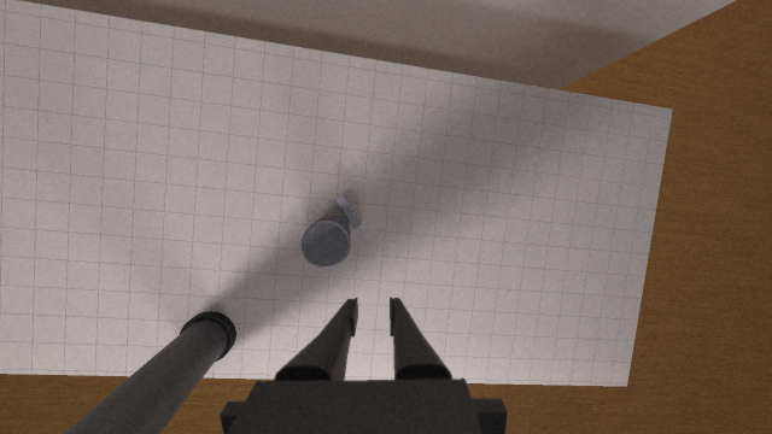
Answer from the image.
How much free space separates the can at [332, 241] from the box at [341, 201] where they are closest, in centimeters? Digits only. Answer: 0.9
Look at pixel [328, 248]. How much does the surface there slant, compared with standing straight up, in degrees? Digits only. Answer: 90
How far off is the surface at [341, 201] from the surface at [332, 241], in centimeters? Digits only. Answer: 9.2
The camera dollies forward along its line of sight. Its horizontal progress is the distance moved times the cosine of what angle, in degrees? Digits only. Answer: 82
